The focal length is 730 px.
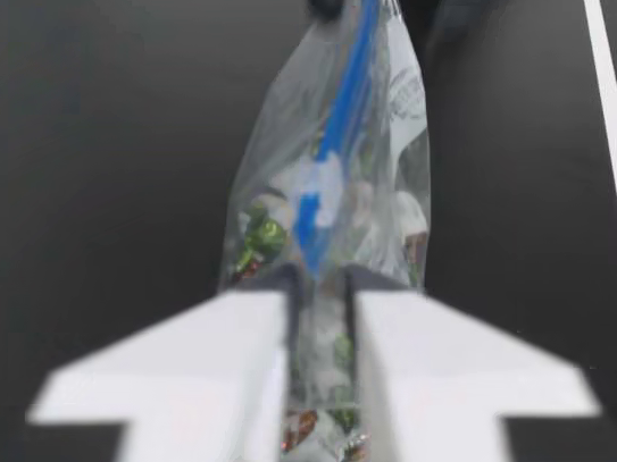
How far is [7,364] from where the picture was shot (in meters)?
0.259

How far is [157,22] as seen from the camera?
395mm

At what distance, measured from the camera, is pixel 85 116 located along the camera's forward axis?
0.344 meters

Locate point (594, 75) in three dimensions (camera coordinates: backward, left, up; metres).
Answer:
(-0.412, -0.164, 0.089)

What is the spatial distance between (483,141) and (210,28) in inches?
6.22

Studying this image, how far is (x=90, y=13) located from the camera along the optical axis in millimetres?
396

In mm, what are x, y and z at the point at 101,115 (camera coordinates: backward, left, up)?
(-345, 98, 55)

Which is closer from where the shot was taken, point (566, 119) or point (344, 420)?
point (344, 420)

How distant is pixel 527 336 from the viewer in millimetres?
292

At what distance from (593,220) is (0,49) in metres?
0.304

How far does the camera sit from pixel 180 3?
1.341 feet

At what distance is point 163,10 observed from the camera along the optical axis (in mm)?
403

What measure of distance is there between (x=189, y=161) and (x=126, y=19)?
0.114 metres

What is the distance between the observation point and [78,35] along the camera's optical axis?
1.256 feet

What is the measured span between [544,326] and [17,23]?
12.00 inches

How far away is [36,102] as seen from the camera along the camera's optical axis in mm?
347

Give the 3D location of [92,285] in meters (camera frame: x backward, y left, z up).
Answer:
(-0.284, 0.084, -0.021)

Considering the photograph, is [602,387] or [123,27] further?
[123,27]

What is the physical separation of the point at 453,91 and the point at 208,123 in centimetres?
13.6

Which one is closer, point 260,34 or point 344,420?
point 344,420

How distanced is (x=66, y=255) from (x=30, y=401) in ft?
0.207
